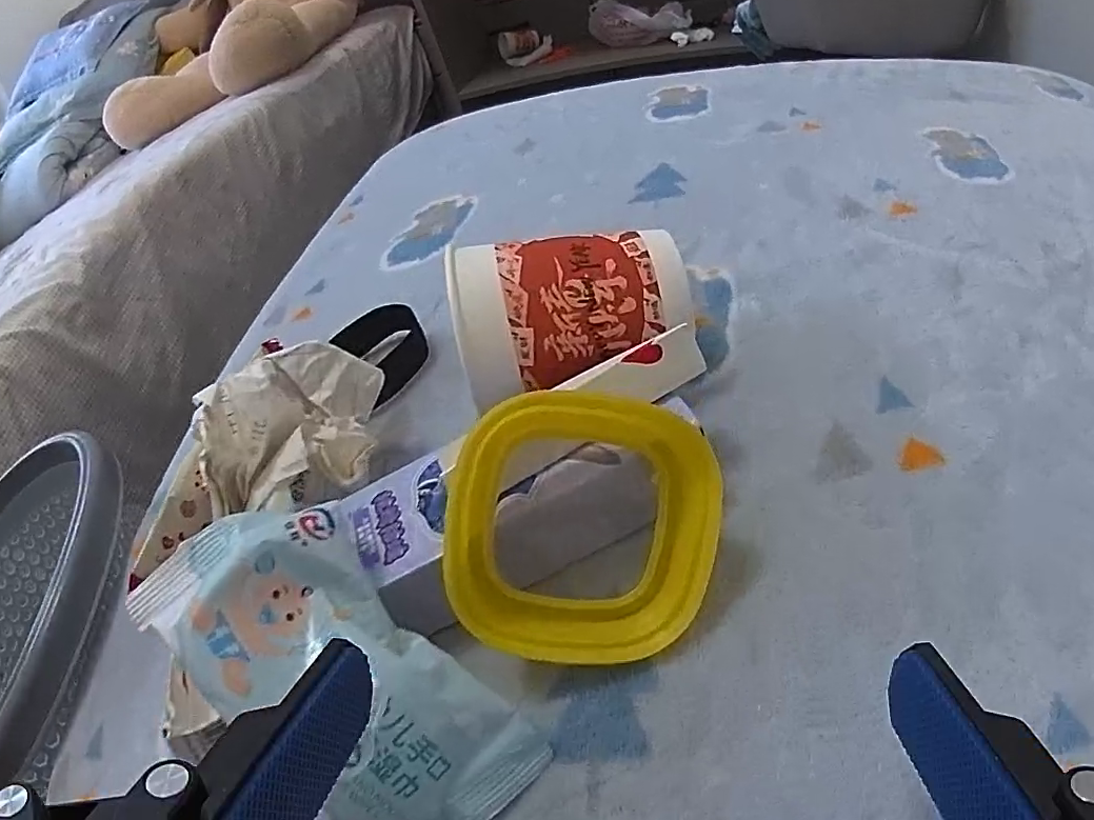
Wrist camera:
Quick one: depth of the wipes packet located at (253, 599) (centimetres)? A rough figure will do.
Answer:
Close to 14 cm.
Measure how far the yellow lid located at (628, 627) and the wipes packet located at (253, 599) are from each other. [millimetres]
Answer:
Looks like 105 mm.
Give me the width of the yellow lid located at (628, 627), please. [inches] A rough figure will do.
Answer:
3 in or so.
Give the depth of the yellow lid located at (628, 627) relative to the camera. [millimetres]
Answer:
That's 183 mm.
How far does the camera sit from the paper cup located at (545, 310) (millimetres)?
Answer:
It's roughly 207 mm from the lens.
